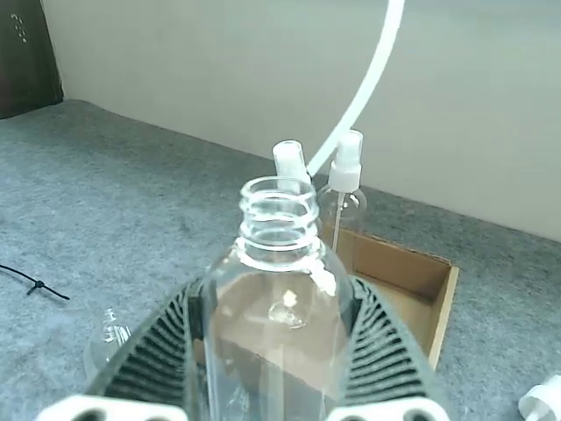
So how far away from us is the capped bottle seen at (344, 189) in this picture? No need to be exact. about 285 mm
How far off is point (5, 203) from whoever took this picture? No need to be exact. about 426 mm
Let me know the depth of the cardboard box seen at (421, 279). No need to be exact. about 331 mm
